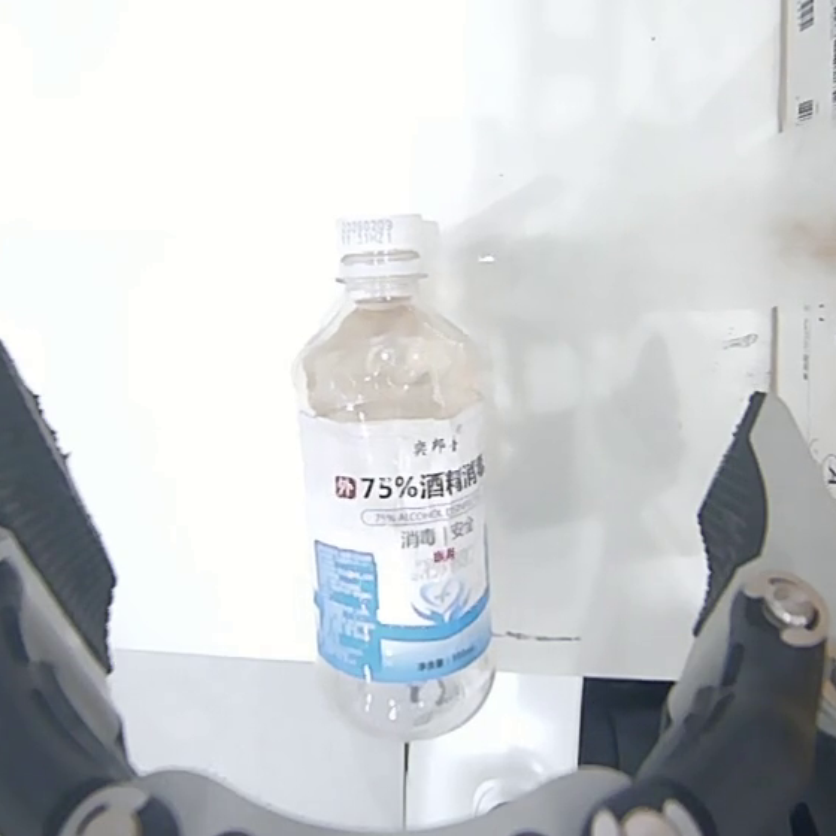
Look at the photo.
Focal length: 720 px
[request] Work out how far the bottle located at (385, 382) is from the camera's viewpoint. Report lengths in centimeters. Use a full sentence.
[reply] The bottle located at (385, 382) sits 22.8 cm from the camera.
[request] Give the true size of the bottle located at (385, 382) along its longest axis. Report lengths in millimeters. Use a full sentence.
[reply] In the real world, the longest dimension of the bottle located at (385, 382) is about 176 mm.
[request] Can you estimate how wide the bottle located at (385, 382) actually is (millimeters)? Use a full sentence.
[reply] The bottle located at (385, 382) is roughly 60 mm across.
